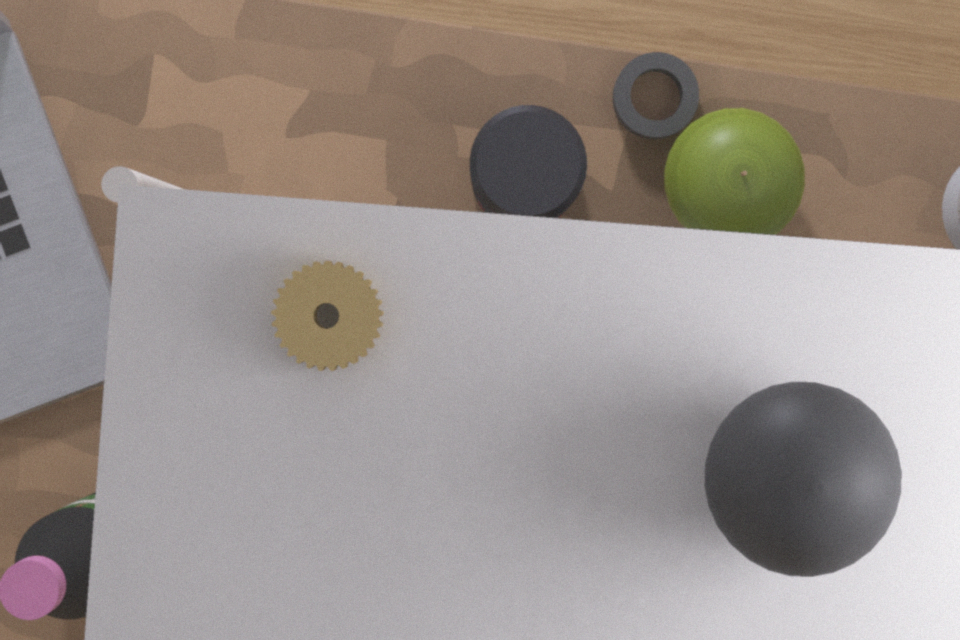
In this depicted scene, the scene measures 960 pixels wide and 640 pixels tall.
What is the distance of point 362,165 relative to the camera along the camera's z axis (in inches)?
47.77

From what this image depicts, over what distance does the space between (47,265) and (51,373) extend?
2.61 inches

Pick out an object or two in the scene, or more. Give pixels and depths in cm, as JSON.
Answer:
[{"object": "ball", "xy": [803, 479], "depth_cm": 63.7}, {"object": "can", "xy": [527, 163], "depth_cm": 109.1}]

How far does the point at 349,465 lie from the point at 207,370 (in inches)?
2.42

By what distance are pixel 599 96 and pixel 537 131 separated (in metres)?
0.13

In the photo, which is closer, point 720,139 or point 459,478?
point 459,478

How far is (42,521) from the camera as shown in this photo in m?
1.07

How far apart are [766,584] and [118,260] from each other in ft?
0.85

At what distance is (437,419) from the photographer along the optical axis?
0.70 meters

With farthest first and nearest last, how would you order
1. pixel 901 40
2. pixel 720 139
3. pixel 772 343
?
pixel 901 40, pixel 720 139, pixel 772 343

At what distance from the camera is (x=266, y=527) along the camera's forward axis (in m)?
0.70

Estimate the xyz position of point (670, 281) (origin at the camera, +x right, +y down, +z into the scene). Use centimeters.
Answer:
(6.8, -1.4, 70.3)

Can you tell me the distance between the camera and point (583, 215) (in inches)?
47.75

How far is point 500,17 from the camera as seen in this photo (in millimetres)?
2129

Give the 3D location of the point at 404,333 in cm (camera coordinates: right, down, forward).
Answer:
(-2.7, 0.5, 70.4)

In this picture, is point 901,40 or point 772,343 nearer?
point 772,343

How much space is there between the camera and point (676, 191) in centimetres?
115.6

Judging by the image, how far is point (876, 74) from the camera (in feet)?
6.98
